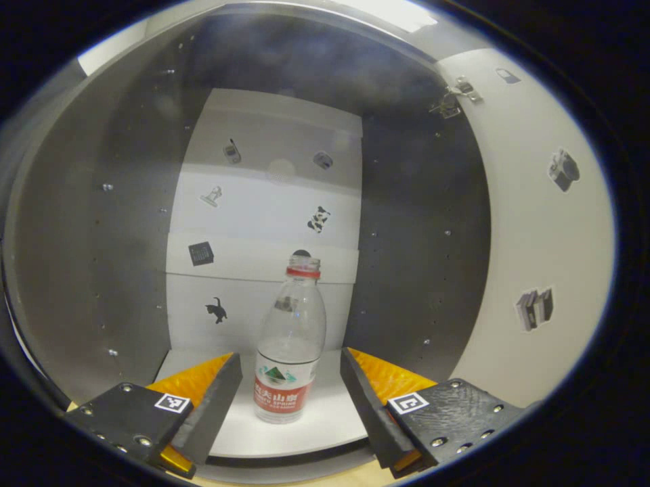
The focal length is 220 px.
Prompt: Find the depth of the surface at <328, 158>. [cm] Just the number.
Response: 43.3

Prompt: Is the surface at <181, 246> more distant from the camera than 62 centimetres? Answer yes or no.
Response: No

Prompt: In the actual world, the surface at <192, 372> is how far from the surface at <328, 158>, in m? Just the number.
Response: 0.461

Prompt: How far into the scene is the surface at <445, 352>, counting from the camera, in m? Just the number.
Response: 0.211

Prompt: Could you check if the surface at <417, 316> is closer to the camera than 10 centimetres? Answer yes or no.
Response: No

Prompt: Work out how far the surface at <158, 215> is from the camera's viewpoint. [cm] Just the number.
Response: 23.9

